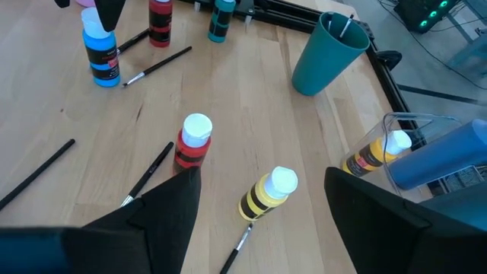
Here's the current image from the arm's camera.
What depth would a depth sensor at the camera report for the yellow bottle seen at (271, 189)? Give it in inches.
~9.2 in
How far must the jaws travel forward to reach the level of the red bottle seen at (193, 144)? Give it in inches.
~4.8 in
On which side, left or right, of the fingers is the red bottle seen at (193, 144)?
left
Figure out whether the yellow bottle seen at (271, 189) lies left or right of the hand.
right
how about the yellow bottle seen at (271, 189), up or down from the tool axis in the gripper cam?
down
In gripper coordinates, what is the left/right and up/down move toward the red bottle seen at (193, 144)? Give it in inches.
left: 2.3 in and down: 1.4 in
